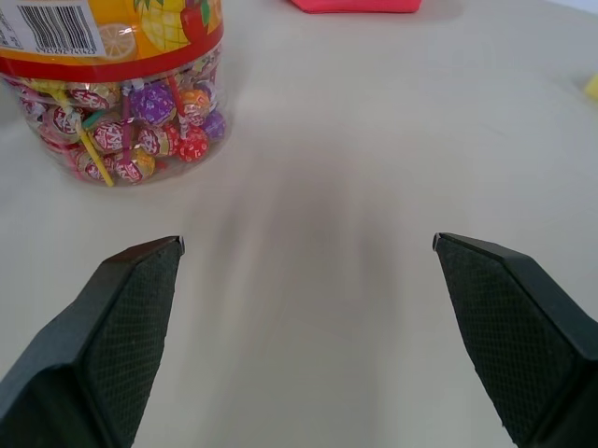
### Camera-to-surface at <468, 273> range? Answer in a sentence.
The camera is separated from the surface at <468, 273> by 8.6 cm.

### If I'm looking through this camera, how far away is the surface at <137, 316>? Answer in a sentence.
From the viewpoint of this photo, the surface at <137, 316> is 7.2 cm away.

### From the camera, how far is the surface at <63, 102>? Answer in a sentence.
The camera's distance to the surface at <63, 102> comes out to 20.2 cm.

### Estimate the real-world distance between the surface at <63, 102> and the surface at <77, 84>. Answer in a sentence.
A string stretched from the surface at <63, 102> to the surface at <77, 84> would measure 1.7 cm.

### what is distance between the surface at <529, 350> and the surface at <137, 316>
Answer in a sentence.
Between the surface at <529, 350> and the surface at <137, 316>, the distance is 7.3 cm.

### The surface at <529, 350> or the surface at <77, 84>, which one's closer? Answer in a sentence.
For the surface at <77, 84> versus the surface at <529, 350>, closer to the camera is the surface at <529, 350>.

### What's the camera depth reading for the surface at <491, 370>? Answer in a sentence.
From the viewpoint of this photo, the surface at <491, 370> is 7.5 cm away.

